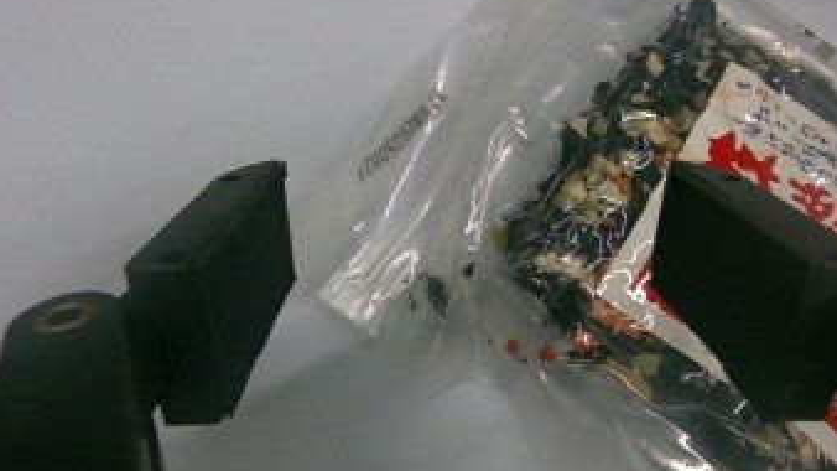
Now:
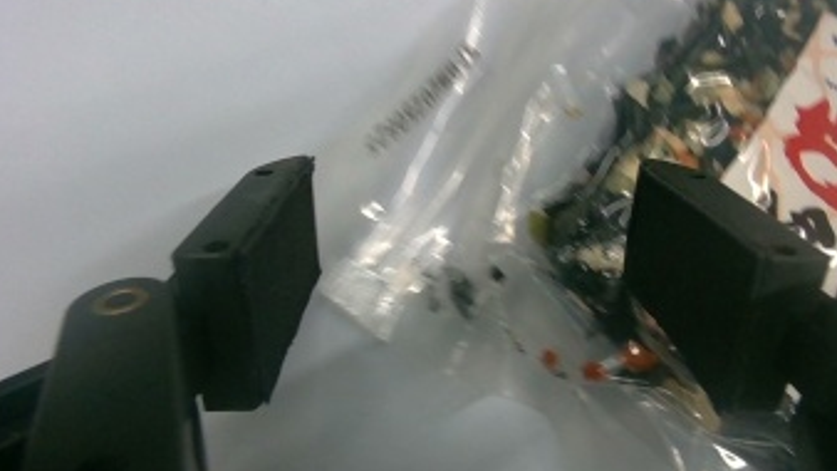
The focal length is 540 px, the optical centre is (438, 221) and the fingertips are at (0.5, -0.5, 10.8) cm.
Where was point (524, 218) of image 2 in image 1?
[489, 229]
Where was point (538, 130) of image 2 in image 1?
[497, 157]
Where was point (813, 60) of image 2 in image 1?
[722, 100]
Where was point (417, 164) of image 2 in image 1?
[396, 190]
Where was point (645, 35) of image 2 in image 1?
[584, 81]
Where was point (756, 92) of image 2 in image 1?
[676, 127]
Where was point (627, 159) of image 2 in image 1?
[572, 182]
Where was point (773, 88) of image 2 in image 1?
[690, 123]
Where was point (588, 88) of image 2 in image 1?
[537, 123]
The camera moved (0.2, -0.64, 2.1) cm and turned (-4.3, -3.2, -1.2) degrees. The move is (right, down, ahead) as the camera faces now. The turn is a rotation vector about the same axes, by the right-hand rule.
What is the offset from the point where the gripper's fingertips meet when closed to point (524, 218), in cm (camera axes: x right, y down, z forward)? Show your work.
Match in image 1: (489, 229)
Lens distortion: small
Corrected for the turn = (489, 229) rotated by (4.3, 3.2, 1.2) degrees = (520, 190)
Shift in y = 190 − 218 = -28 px
Pixels from centre = 190 − 221 = -31 px
Depth = (focal length × move down − pixels from centre × move ahead) / shift = (540 × (-0.64) − (-31) × 2.1) / (-28) = (-345.6 − (-65.1)) / (-28) = -280.5 / (-28) = 10.0 cm
Right of the camera = (x − centre x) × depth / focal length = (524 − 438) × 10.0 / 540 = 1.6 cm
Down from the camera = (y − centre y) × depth / focal length = (218 − 221) × 10.0 / 540 = -0.1 cm
From the fingertips = (right, down, depth) − fingertips = (1.6, -0.1, 10.0) − (0.5, -0.5, 10.8) = (1.1, 0.4, -0.8) cm
Between the fingers? yes
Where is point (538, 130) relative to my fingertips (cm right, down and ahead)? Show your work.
Match in image 1: (497, 157)
Lens distortion: small, but the point shifts too little to triangulate reliably
Estimated depth ≈ 11.5 cm
Right of the camera = (x − centre x) × depth / focal length = (538 − 438) × 11.5 / 540 = 2.1 cm
Down from the camera = (y − centre y) × depth / focal length = (130 − 221) × 11.5 / 540 = -1.9 cm
From the fingertips = (right, down, depth) − fingertips = (2.1, -1.9, 11.5) − (0.5, -0.5, 10.8) = (1.6, -1.4, 0.7) cm
Between the fingers? maybe
